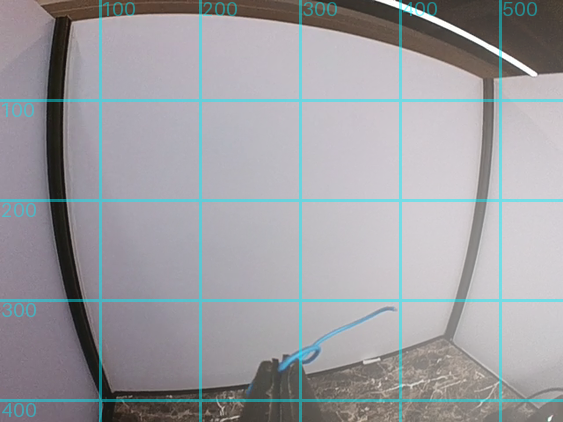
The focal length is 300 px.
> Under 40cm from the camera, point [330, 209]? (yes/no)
No
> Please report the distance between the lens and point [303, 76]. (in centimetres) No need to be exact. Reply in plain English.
The depth is 62cm.
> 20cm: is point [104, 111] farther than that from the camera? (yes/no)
Yes
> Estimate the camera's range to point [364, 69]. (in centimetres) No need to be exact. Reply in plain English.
Looks like 65cm.
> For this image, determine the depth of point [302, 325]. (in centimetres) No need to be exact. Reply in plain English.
Somewhere near 78cm.
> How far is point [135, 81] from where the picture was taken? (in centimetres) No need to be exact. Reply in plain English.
Maybe 53cm.
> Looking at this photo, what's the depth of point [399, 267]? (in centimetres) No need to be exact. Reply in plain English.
83cm, roughly.
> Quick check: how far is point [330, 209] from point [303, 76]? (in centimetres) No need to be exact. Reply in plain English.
Around 32cm, point to point.
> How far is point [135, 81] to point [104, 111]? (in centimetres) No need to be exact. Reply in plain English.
About 9cm, straight-line.
